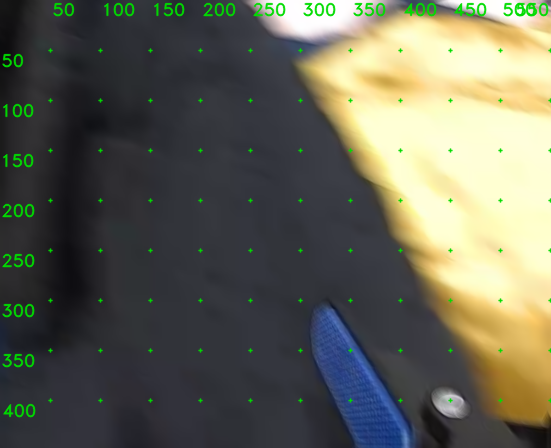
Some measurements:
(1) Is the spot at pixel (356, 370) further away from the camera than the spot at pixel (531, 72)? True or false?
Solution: false
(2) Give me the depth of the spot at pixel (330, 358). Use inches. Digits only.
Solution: 4.3
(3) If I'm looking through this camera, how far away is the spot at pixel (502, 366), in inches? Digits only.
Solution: 6.8
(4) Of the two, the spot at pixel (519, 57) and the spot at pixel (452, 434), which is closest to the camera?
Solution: spot at pixel (452, 434)
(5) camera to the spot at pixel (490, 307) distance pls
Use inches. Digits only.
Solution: 7.1
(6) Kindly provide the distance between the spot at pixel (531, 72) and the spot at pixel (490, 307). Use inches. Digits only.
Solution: 6.1
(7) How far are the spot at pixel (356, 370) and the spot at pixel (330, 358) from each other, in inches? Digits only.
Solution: 0.6
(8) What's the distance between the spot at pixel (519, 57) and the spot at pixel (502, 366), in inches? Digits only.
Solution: 7.3
